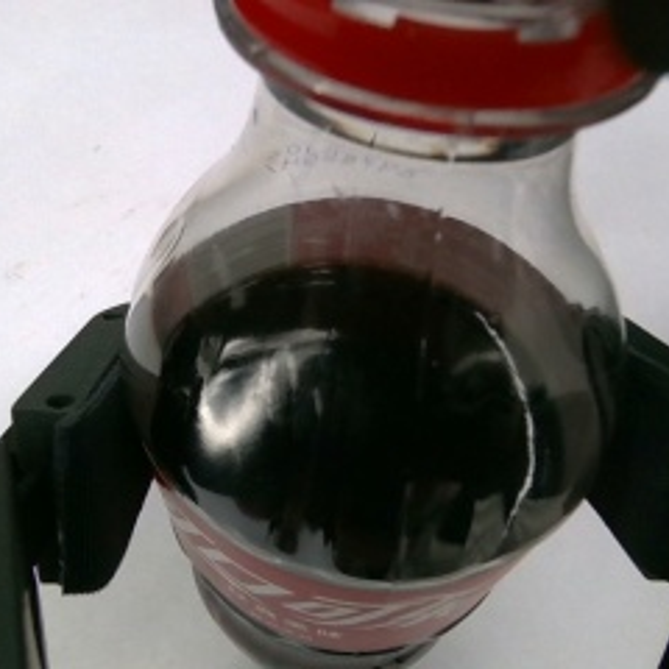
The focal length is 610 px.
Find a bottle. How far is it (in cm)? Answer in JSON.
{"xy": [372, 327], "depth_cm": 6.9}
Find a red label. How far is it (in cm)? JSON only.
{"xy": [352, 617], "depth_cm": 8.3}
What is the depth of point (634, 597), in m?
0.194
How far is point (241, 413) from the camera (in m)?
0.072
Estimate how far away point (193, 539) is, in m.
0.087
